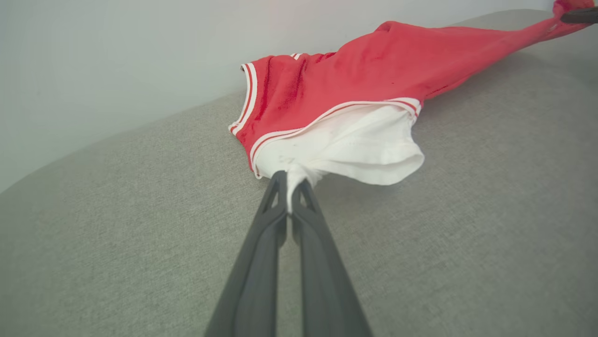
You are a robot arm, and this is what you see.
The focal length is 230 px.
Tell me: the pale plain wall @ column 116, row 70 or the surface at column 378, row 173, which is nearer the camera? Should be the surface at column 378, row 173.
Tell me: the surface at column 375, row 287 or the surface at column 51, row 105, which is nearer the camera? Should be the surface at column 375, row 287.
Tell me: the surface at column 101, row 250 or the surface at column 196, row 297, which is nearer the camera? Should be the surface at column 196, row 297.
Tell me: the surface at column 499, row 199 or the surface at column 71, row 59, which is nearer the camera? Should be the surface at column 499, row 199.
Give me the direct distance from the surface at column 101, row 250 to the pale plain wall @ column 116, row 70. No need to be exact. Somewhere around 14 in.
Between the surface at column 378, row 173 and the surface at column 499, row 199, what's the distance? No need to be exact. It's about 4 in.
